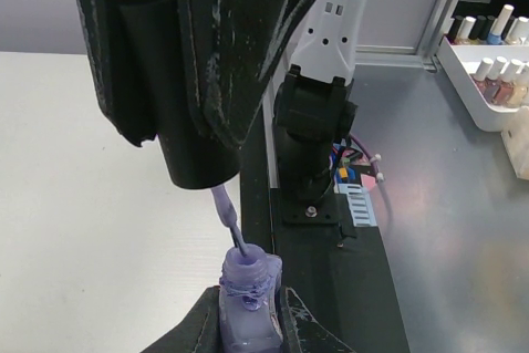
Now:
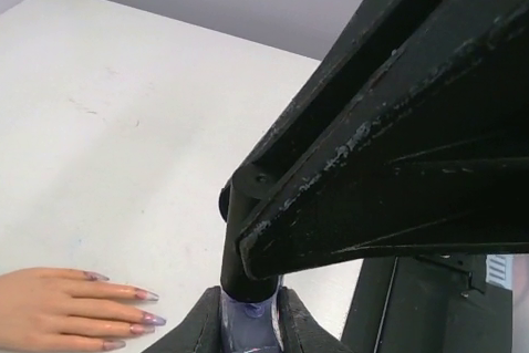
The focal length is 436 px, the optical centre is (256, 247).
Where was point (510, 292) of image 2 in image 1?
[377, 228]
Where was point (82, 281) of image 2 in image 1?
out of view
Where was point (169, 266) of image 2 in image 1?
[49, 322]
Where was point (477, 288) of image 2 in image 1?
[349, 235]
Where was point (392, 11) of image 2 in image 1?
moved
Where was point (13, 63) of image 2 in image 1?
out of view
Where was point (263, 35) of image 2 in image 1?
[71, 45]
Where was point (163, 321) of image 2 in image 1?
out of view
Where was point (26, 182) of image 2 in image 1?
out of view
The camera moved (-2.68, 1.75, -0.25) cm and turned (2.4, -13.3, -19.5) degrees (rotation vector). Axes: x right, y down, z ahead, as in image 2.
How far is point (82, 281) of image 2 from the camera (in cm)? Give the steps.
Match in image 1: out of view, so can't triangulate
Estimated depth ≈ 42.1 cm
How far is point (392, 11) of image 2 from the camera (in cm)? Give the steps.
Match in image 1: it moved, so can't triangulate
Estimated depth ≈ 8.7 cm
